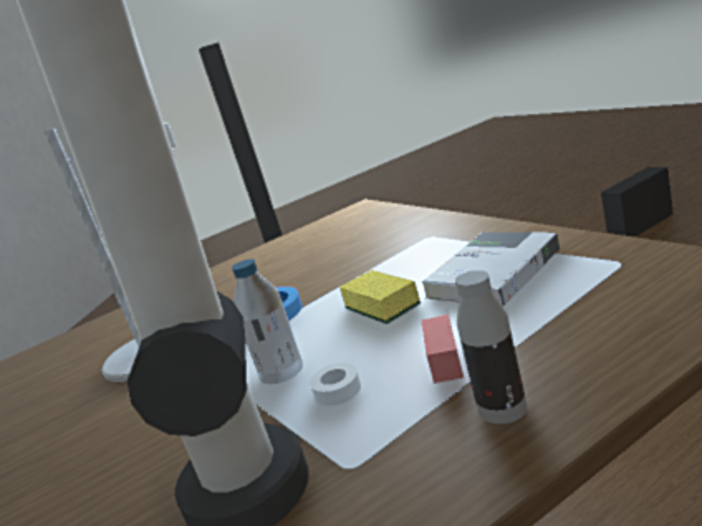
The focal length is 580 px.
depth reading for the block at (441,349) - 63.7 centimeters.
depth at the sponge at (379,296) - 80.1 centimeters.
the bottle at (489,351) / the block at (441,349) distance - 10.7 centimeters.
